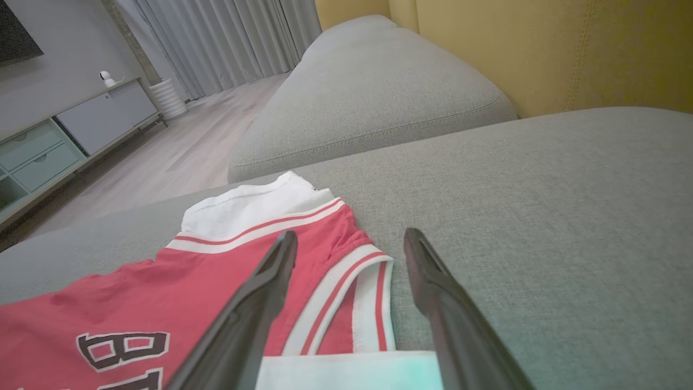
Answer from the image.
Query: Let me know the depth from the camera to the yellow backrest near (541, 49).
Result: Approx. 15.5 inches
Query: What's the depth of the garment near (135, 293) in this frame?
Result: Approx. 7.9 inches
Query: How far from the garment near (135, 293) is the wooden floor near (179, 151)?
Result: Approx. 79.6 inches
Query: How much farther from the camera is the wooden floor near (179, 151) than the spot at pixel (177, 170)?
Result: Approx. 11.9 inches
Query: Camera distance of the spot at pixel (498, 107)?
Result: Approx. 17.1 inches
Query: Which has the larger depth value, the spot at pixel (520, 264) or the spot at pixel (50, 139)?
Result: The spot at pixel (50, 139)
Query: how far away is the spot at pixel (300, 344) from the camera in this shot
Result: Approx. 5.4 inches
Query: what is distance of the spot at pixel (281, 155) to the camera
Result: Approx. 19.1 inches
